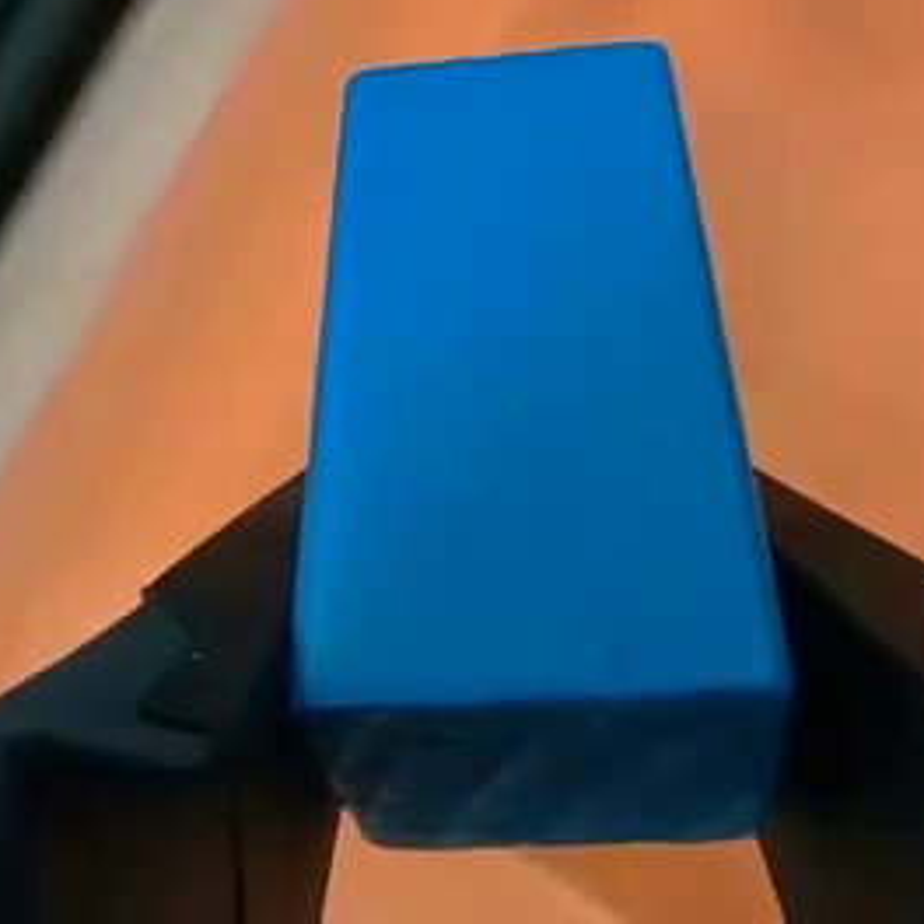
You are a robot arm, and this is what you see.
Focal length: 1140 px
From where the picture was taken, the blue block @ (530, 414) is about 8 cm away.
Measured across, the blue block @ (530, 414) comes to 3 cm.
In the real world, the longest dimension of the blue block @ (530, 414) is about 7 cm.
